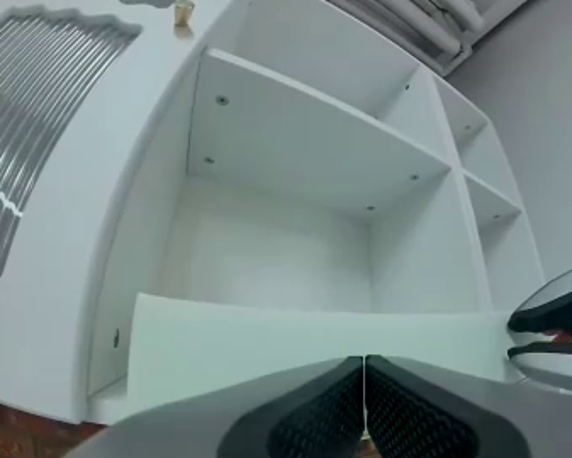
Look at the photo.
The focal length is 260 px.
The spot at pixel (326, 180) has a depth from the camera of 43.8 centimetres.
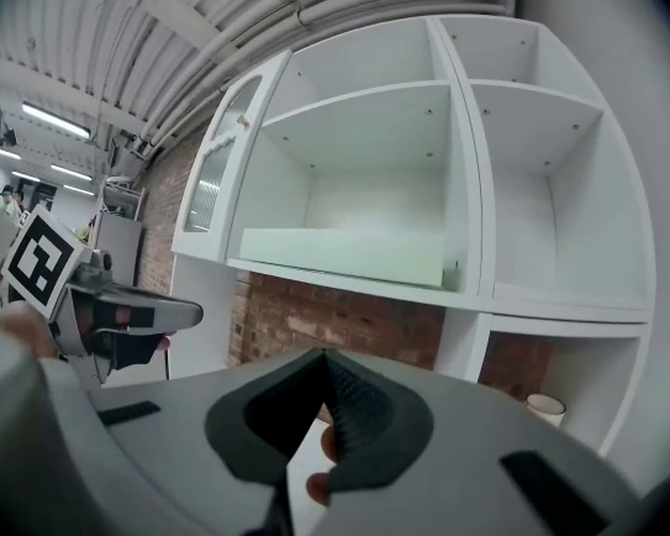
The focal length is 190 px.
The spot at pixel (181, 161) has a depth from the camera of 131.2 centimetres.
